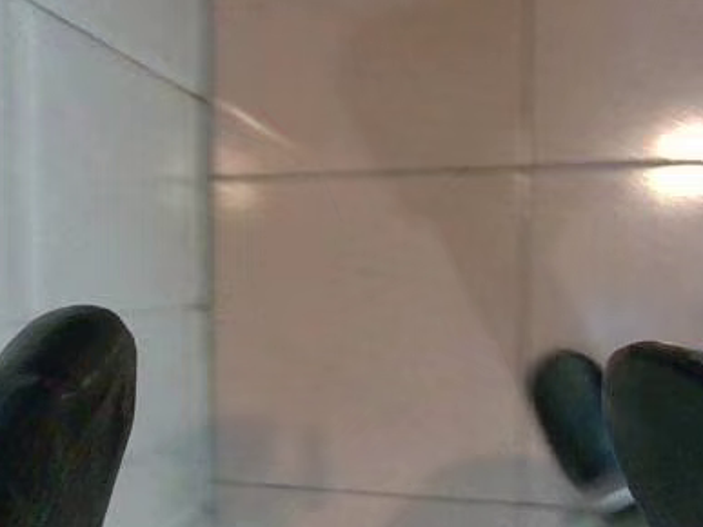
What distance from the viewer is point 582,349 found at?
2.044 ft

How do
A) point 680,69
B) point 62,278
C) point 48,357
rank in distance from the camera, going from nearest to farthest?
1. point 48,357
2. point 62,278
3. point 680,69

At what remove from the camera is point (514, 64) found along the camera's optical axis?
0.64 m

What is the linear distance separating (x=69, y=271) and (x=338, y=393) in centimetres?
27.8

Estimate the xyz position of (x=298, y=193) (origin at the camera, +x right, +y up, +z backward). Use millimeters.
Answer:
(-49, 63, -684)

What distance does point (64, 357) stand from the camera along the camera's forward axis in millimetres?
80

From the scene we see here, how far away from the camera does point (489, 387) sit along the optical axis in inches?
25.34

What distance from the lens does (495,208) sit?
0.65m

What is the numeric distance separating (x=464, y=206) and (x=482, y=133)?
63 mm

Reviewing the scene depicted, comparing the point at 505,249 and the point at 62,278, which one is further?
the point at 505,249

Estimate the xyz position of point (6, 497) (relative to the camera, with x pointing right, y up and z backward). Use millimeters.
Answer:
(-30, -21, -63)

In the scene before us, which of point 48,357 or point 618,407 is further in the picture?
point 618,407

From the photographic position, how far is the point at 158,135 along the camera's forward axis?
0.66m

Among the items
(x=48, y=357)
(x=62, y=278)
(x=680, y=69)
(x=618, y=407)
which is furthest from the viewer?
(x=680, y=69)

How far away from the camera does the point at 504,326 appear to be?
0.64 meters

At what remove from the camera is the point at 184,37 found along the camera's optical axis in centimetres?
70.0

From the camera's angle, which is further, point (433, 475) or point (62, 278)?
point (433, 475)

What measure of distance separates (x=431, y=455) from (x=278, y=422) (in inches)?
5.73

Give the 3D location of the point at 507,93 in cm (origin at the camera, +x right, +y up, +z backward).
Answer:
(13.2, 14.3, -64.0)

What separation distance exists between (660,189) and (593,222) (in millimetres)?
57

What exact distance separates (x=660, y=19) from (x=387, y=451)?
0.43m

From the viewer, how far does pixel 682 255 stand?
1.999 feet

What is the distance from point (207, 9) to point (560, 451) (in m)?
0.50
